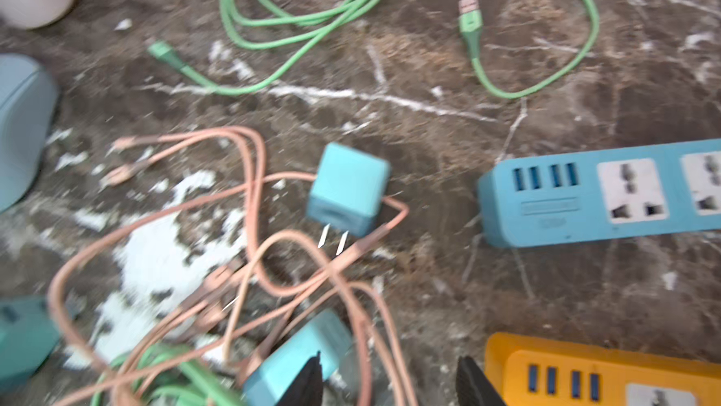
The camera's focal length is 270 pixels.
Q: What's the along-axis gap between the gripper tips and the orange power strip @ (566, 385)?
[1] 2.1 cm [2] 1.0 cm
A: 1
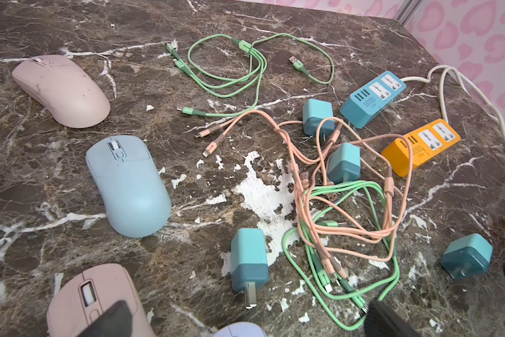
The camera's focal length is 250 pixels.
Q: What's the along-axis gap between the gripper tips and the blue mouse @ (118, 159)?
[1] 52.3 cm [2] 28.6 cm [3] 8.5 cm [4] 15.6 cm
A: 4
